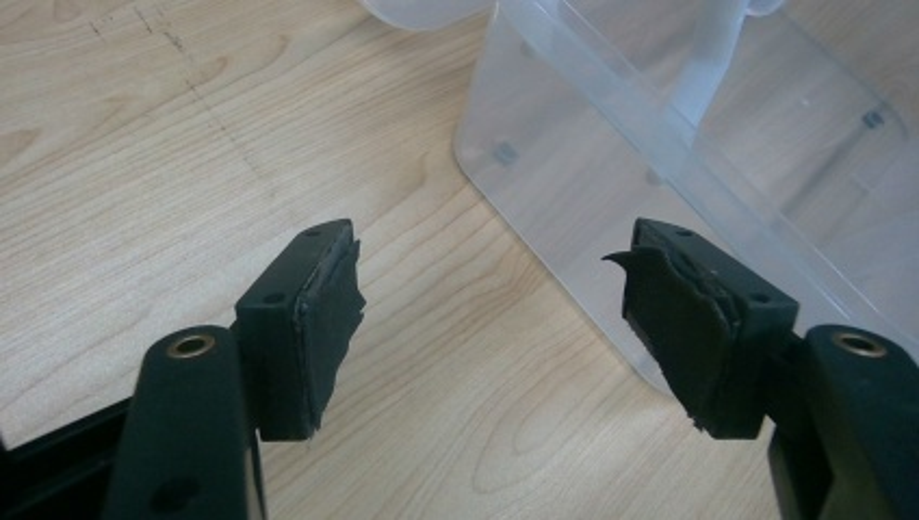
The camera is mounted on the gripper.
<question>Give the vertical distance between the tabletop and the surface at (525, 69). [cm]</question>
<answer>It's 7.2 centimeters up.</answer>
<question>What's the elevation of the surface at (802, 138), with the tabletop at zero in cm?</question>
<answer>It's 0.0 centimeters up.</answer>
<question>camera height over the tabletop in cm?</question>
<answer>The camera is at 19.0 centimeters.</answer>
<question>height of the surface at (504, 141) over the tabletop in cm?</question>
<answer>Its height is 3.8 centimeters.</answer>
